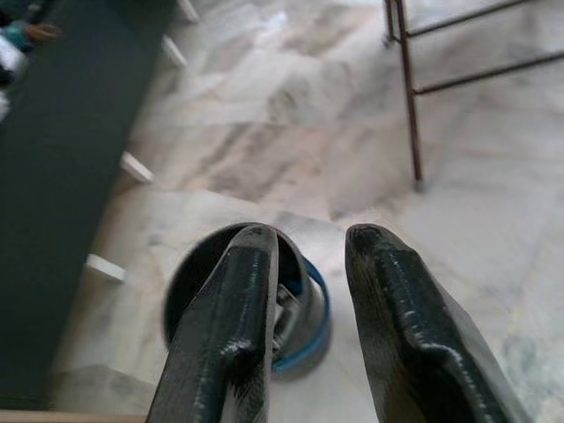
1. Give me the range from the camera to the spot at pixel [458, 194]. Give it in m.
It's 0.880 meters away.
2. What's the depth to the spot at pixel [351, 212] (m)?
It's roughly 0.965 meters from the lens.
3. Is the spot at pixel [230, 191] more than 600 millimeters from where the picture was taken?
Yes.
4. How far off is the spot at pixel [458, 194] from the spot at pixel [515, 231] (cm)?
Straight line: 15.0 centimeters.
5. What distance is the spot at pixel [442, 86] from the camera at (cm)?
Estimated at 87.0 centimeters.
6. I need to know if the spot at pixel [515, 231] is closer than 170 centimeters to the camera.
Yes.
